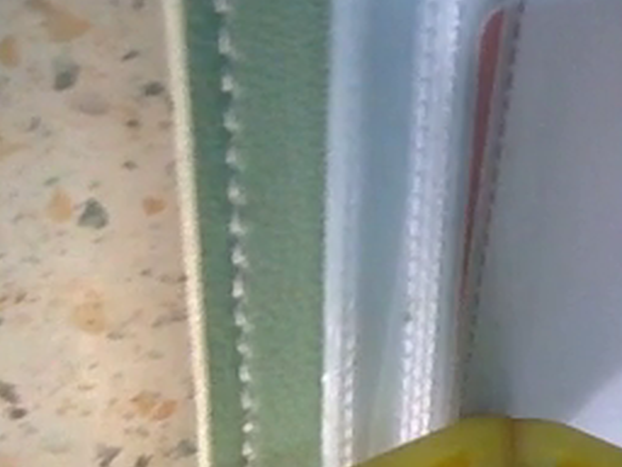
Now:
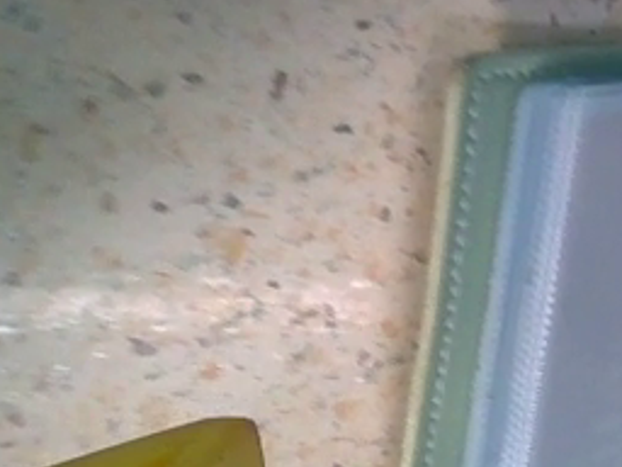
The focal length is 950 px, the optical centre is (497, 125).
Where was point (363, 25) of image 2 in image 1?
out of view
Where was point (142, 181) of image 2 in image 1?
out of view
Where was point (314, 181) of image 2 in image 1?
out of view
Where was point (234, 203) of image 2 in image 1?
out of view
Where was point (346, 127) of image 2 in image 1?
out of view
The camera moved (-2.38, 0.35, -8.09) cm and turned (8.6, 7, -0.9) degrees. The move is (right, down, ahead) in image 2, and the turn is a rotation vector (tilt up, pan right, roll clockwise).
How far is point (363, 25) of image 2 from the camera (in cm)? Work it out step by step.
Same point in image 1: out of view, so can't triangulate
Estimated depth: about 13.9 cm
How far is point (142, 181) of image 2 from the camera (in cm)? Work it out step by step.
Same point in image 1: out of view, so can't triangulate
Estimated depth: about 12.6 cm
